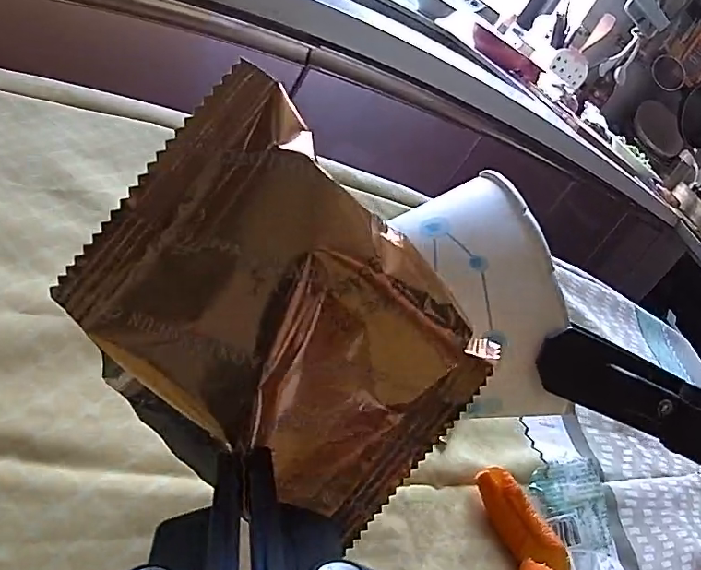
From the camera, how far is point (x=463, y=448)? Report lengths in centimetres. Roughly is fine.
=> approx. 28 centimetres
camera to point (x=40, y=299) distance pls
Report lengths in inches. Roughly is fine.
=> approx. 8 inches
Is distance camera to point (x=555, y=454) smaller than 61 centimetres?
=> yep
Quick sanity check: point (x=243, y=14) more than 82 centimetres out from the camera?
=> nope
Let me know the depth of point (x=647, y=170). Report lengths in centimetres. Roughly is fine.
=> approx. 139 centimetres
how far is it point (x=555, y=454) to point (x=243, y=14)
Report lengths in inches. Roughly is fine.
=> approx. 19 inches
